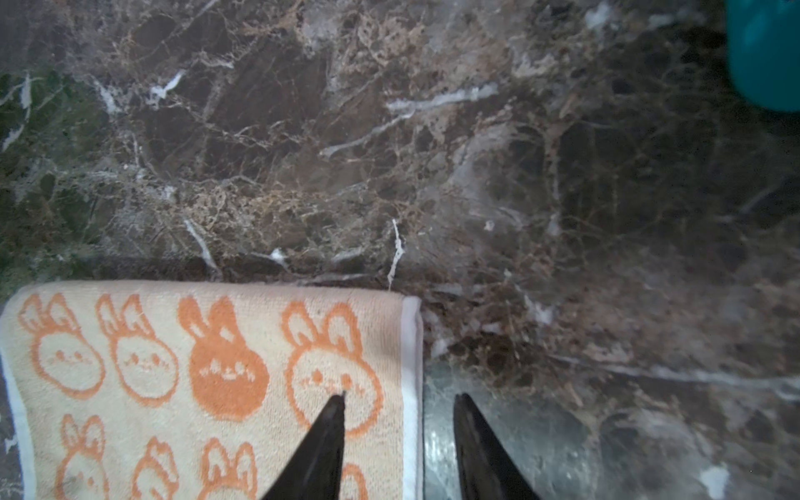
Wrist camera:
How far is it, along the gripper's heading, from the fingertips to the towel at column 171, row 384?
Roughly 4.9 cm.
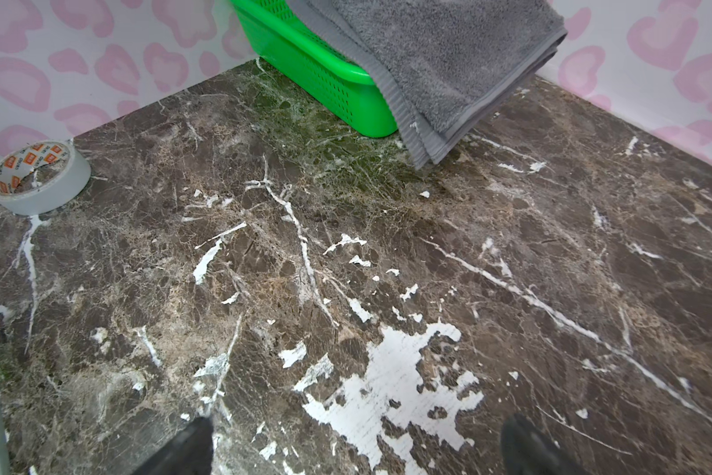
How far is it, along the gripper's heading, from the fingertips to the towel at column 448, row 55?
Roughly 28.3 cm.
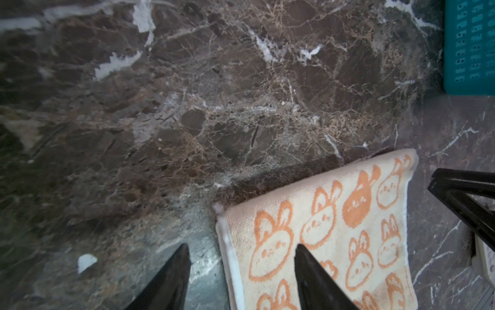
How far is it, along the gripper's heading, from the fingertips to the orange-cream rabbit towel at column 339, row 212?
Roughly 7.3 cm.
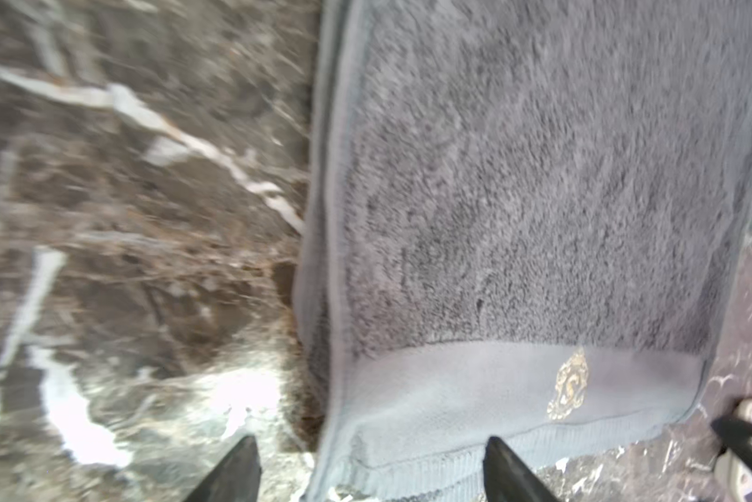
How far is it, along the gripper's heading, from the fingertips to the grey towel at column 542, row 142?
Roughly 9.3 cm.
